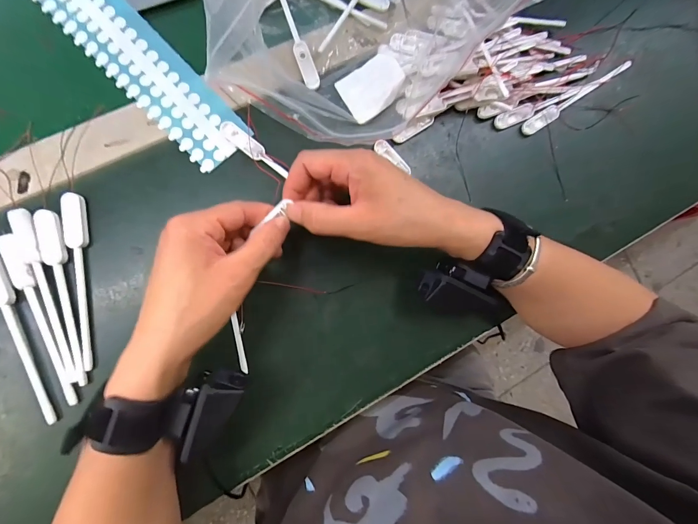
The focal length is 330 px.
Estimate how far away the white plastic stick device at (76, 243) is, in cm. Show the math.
Edges: (71, 192), (89, 371)
True size: about 14.9 cm
Apparent size = sqrt((89 - 71)^2 + (371 - 192)^2) = 180 px
Distance from the camera = focal length * true size / apparent size = 330 * 14.9 / 180 = 27.3 cm
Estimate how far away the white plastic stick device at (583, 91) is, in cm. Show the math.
Edges: (521, 133), (631, 61)
True size: about 13.9 cm
Apparent size = sqrt((631 - 521)^2 + (133 - 61)^2) = 131 px
Distance from the camera = focal length * true size / apparent size = 330 * 13.9 / 131 = 35.0 cm
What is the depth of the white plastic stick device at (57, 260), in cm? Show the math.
Edges: (42, 209), (84, 385)
True size: about 14.8 cm
Apparent size = sqrt((84 - 42)^2 + (385 - 209)^2) = 181 px
Distance from the camera = focal length * true size / apparent size = 330 * 14.8 / 181 = 27.0 cm
